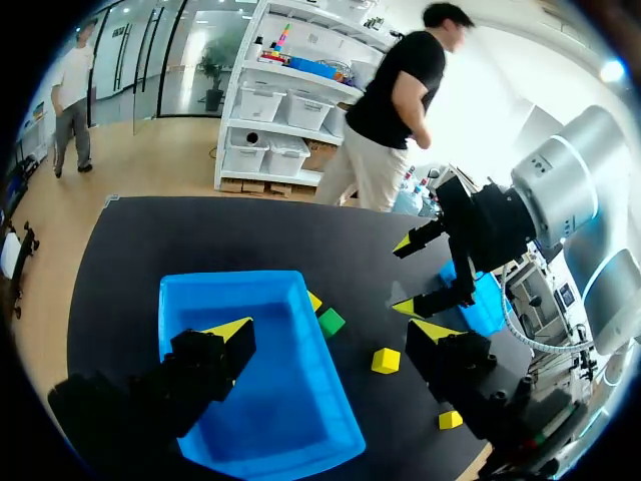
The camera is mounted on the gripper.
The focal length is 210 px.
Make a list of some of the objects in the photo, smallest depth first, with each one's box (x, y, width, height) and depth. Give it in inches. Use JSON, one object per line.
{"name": "yellow cube", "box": [371, 348, 30, 26], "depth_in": 10.2}
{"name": "green cube", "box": [318, 308, 28, 31], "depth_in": 10.9}
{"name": "blue plastic bin", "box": [440, 261, 65, 76], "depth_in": 14.5}
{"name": "blue plastic bin", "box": [288, 57, 49, 22], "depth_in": 36.5}
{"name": "white storage bin", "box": [239, 82, 47, 40], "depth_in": 40.4}
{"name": "white storage bin", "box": [286, 90, 49, 41], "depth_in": 46.2}
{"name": "white storage bin", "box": [223, 129, 46, 43], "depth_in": 49.9}
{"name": "white storage bin", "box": [324, 105, 23, 33], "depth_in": 53.5}
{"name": "white storage bin", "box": [265, 133, 45, 43], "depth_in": 54.8}
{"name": "cardboard box", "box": [220, 179, 22, 14], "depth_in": 54.8}
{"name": "cardboard box", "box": [242, 180, 22, 13], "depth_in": 58.4}
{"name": "cardboard box", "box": [301, 140, 37, 32], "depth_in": 62.9}
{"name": "cardboard box", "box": [269, 182, 23, 14], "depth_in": 62.9}
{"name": "large water bottle", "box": [392, 185, 31, 30], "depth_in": 67.1}

